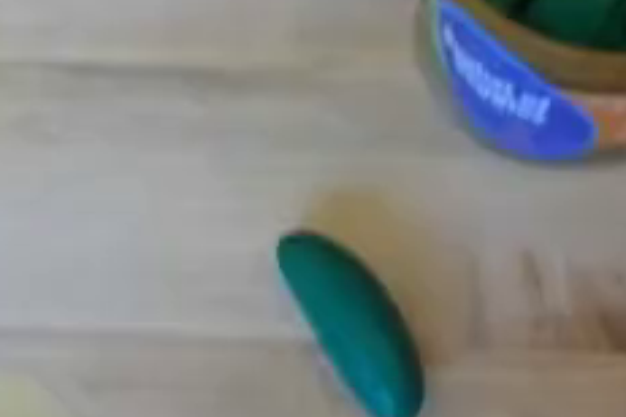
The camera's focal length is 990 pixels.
For a 60 mm opening, is the dark green vegetable narrow enough? Yes or no?
yes

Need depth of the dark green vegetable from the camera.
384 mm

How long is the dark green vegetable in reality?
89 mm

